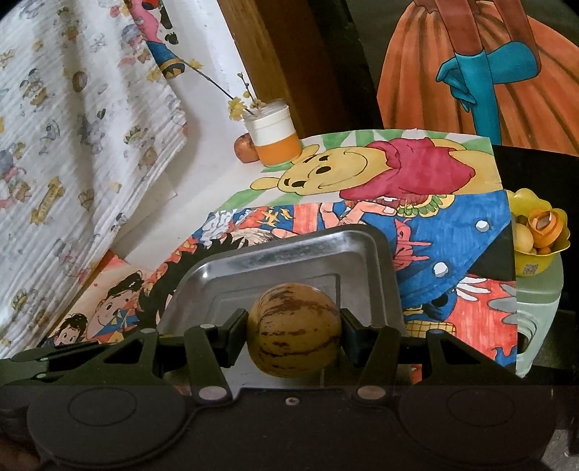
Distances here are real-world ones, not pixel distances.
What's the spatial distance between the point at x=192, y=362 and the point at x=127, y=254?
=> 40 centimetres
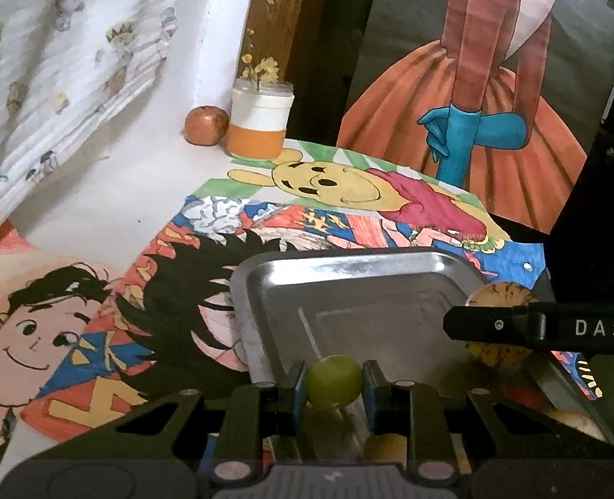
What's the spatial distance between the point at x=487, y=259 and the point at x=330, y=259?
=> 16 centimetres
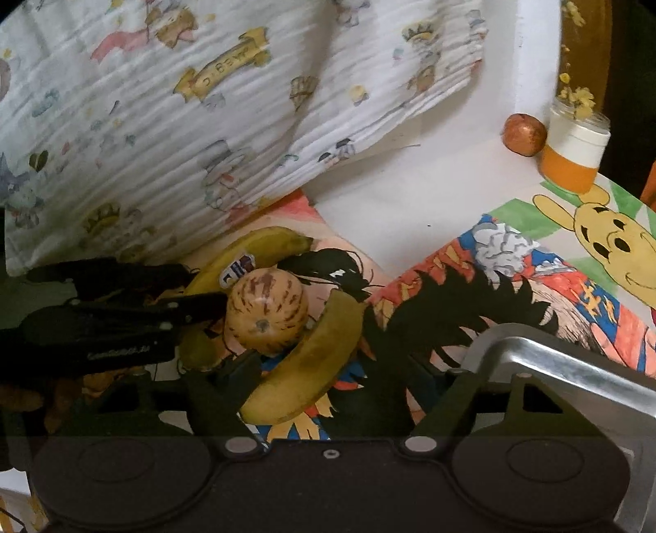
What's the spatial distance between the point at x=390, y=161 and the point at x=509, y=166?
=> 16 centimetres
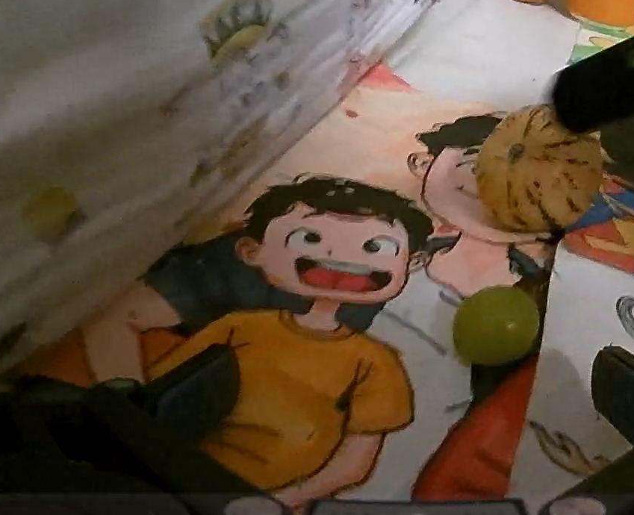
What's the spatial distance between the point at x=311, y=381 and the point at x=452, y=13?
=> 40 centimetres
